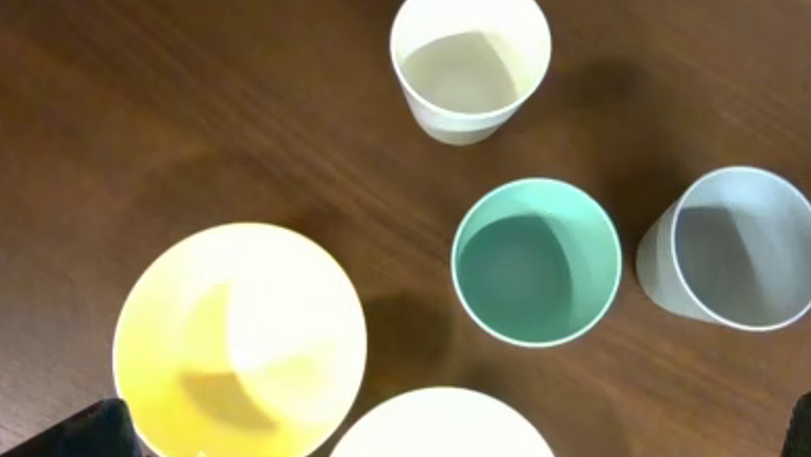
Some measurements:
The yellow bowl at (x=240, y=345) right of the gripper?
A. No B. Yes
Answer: A
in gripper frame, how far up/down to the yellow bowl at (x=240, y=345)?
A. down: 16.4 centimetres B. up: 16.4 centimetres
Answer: A
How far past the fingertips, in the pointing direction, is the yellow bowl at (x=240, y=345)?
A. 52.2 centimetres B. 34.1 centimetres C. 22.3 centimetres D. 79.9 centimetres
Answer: C
